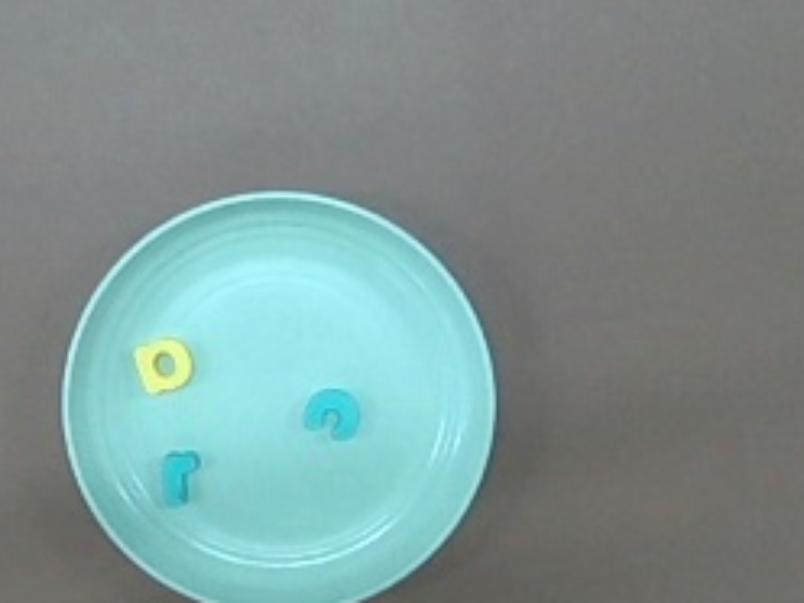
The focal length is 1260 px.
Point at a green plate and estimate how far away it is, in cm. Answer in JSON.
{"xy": [280, 400], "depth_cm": 59.5}
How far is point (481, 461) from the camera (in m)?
0.578
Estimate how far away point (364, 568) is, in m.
0.595
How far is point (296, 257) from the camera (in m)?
0.583
